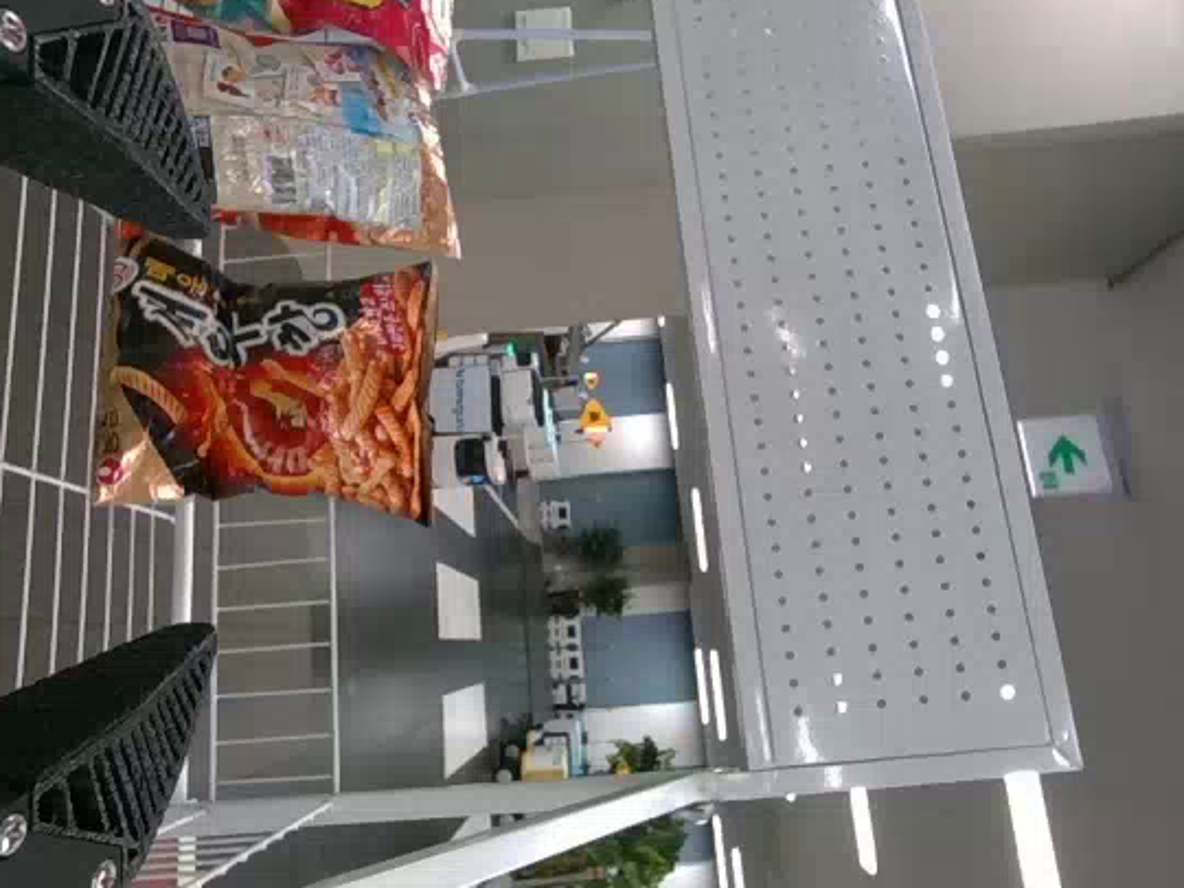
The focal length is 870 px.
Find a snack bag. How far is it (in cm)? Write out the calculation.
Location: (283, 389)
Edges: (101, 365), (425, 382)
Size in the image = √((425 - 101)² + (382 - 365)²) = 324 px
True size ≈ 18.3 cm
Depth = focal length · true size / size in the image = 870 · 18.3 / 324 = 49.1 cm
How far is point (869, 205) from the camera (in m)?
0.593
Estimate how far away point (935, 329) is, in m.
0.567
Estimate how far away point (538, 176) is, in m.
1.750
